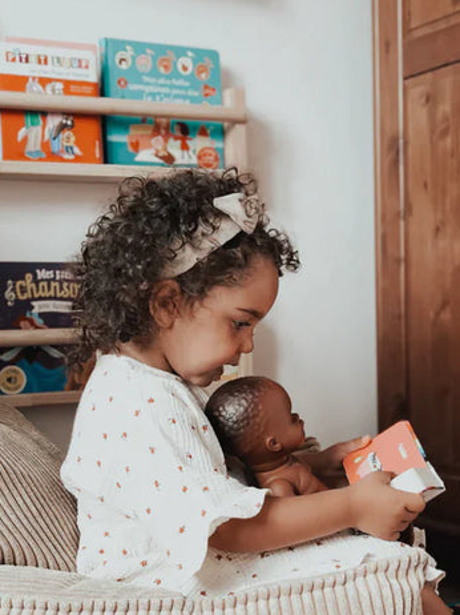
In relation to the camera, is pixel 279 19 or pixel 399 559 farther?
pixel 279 19

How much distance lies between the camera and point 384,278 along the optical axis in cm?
211

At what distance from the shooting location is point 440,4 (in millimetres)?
1960

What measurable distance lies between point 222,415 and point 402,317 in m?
0.89

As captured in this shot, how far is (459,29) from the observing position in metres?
1.90

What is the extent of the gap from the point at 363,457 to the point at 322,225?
3.20ft

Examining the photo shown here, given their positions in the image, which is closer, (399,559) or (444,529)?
(399,559)

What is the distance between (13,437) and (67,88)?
78 cm

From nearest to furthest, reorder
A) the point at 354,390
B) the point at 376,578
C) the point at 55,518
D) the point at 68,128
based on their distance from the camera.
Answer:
1. the point at 376,578
2. the point at 55,518
3. the point at 68,128
4. the point at 354,390

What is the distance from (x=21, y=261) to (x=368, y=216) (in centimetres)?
83

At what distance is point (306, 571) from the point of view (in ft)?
3.75

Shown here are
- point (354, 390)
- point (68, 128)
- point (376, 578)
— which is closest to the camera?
point (376, 578)

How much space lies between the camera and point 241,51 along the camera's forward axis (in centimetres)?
209

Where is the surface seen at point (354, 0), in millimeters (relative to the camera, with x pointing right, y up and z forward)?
(278, 679, 2229)

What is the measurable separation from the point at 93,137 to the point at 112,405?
2.71 feet

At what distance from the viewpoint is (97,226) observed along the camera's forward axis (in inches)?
53.4

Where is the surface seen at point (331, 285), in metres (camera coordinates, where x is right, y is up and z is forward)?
(0.23, 0.05, 2.16)

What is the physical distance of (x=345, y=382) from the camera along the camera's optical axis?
2.17 metres

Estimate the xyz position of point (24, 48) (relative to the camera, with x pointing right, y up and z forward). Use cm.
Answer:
(-37, 46, 178)

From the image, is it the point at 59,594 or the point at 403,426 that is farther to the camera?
the point at 403,426

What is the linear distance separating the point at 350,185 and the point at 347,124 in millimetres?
135

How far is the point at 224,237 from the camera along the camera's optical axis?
48.7 inches

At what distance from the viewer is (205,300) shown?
1.22m
